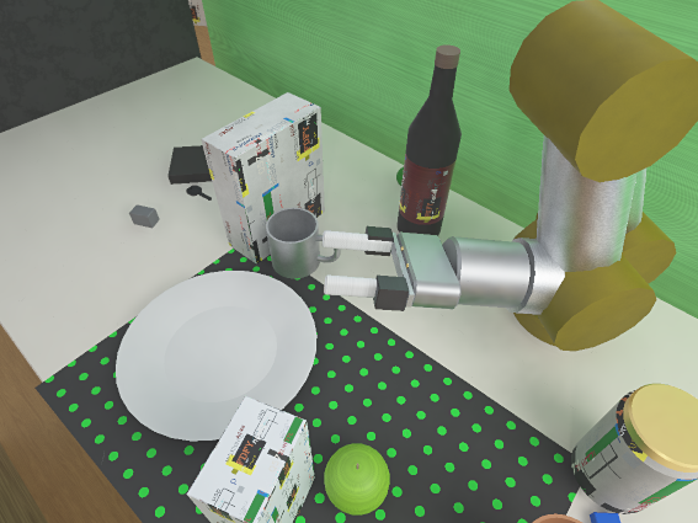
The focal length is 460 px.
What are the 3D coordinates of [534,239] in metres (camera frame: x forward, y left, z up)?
(0.506, -0.203, 0.024)

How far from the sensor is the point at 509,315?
0.679 meters

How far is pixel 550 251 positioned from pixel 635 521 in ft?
1.015

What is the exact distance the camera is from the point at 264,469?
0.377 m

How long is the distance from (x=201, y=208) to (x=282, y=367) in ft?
1.214

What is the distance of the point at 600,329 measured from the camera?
493 mm

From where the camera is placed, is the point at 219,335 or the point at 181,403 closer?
the point at 181,403

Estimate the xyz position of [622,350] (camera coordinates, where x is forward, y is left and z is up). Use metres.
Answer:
(0.641, -0.379, -0.123)

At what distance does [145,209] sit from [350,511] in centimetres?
58.3

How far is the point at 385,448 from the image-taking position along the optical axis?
1.787ft

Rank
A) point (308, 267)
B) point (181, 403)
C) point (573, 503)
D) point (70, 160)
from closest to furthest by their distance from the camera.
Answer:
1. point (573, 503)
2. point (181, 403)
3. point (308, 267)
4. point (70, 160)

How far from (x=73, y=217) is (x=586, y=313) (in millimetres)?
813

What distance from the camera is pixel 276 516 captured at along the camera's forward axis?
0.403 meters

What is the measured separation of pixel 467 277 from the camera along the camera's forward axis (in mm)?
467

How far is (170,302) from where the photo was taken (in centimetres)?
66.9

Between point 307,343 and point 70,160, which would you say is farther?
point 70,160

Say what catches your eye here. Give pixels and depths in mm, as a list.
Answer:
- box (266, 169): 650 mm
- jar (646, 448): 411 mm

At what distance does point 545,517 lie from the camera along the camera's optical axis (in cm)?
40.1
